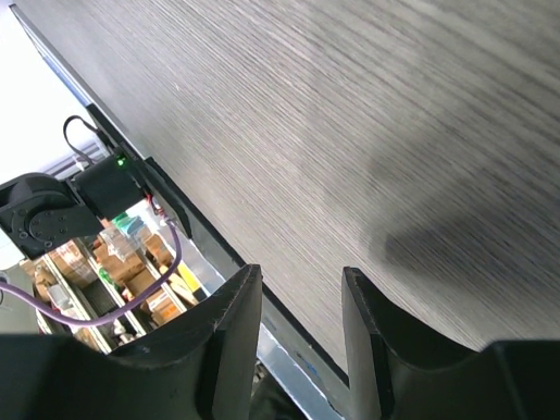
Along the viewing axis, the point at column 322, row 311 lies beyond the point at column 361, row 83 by 15.5 cm.
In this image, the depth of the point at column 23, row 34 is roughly 64.3 cm.
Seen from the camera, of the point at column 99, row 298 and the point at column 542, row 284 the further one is the point at column 99, row 298.
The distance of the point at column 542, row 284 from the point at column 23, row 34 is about 75.0 cm.
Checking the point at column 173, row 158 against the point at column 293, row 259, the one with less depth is the point at column 293, row 259.
